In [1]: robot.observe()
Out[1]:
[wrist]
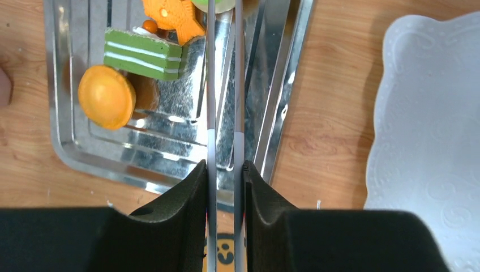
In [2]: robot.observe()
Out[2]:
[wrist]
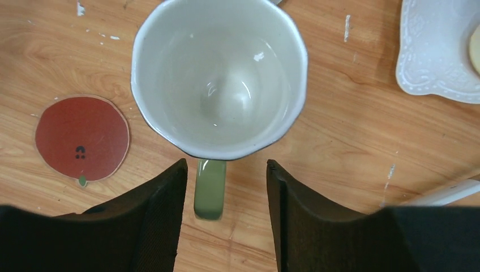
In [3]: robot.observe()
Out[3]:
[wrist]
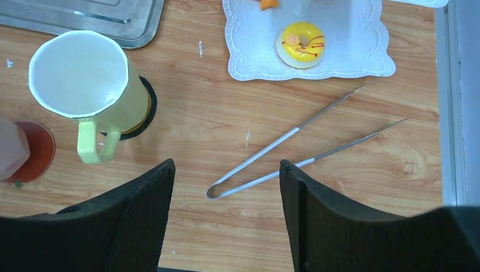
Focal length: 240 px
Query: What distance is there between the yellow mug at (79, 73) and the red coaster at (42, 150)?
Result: approx. 12.5 centimeters
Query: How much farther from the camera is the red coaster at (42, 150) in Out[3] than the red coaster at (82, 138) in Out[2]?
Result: 7.9 centimeters
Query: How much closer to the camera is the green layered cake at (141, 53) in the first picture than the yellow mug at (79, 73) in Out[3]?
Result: 3.6 centimeters
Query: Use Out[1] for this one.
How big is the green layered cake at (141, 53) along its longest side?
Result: approx. 6.9 centimeters
